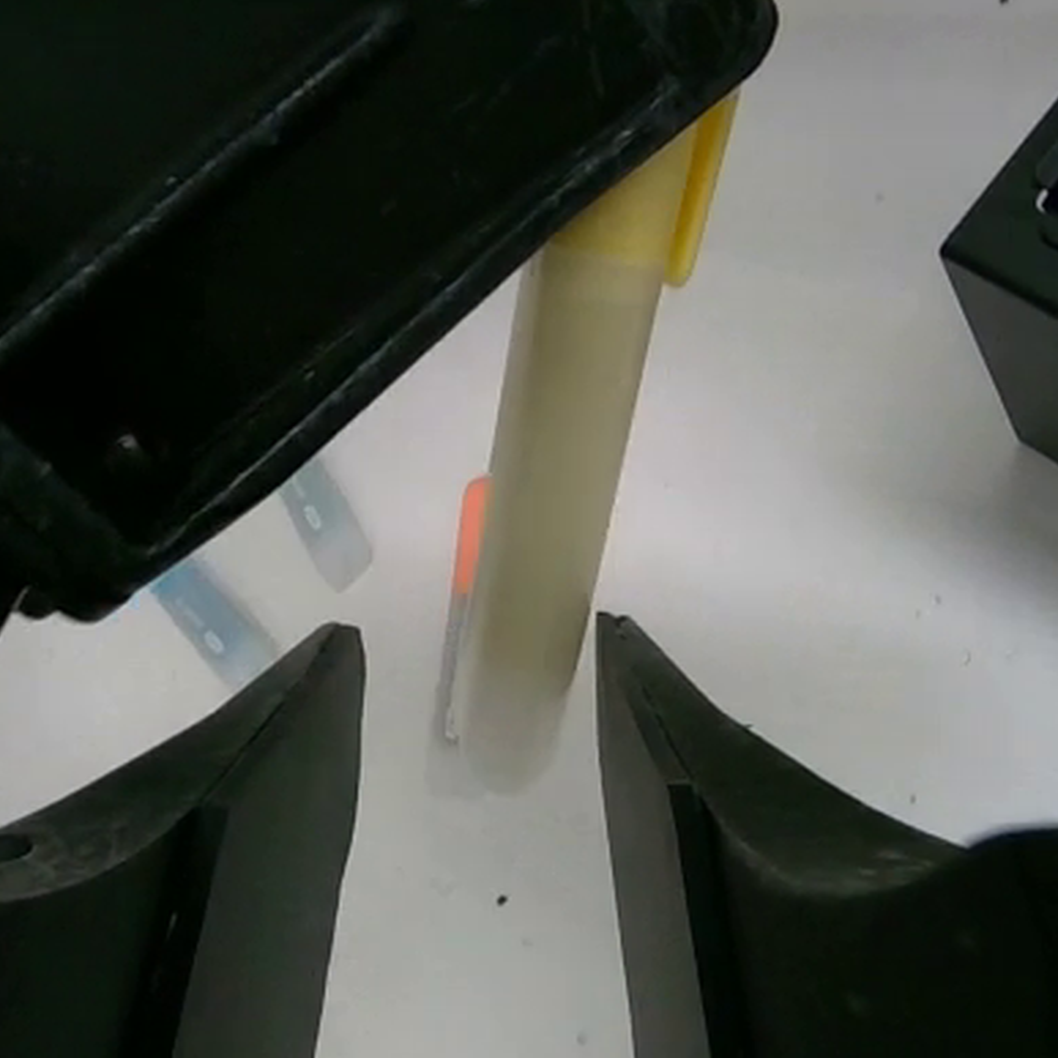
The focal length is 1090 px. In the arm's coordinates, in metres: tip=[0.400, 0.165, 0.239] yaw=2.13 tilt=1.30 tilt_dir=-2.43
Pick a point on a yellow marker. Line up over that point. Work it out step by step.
Yellow marker: pixel (586, 302)
Spot straight below the gripper: (478, 642)
Gap right in the picture ≈ 0.033 m
Gap up in the picture ≈ 0.026 m
Picture right, in the arm's axes = (cos(yaw), sin(yaw)) = (cos(2.13), sin(2.13)) = (-0.531, 0.848)
Picture up, in the arm's axes = (-sin(yaw), cos(yaw)) = (-0.848, -0.531)
Move = gap right × picture right + gap up × picture up = 0.033 × (-0.531, 0.848) + 0.026 × (-0.848, -0.531) = (-0.040, 0.014) m
Goal = tip + move = (0.400, 0.165) + (-0.040, 0.014) = (0.360, 0.179) m
Distance to move = √((-0.040)² + 0.014²) = 0.042 m
Lined up to begin with (within 0.02 m)? 0.042 ≥ 0.02, so no
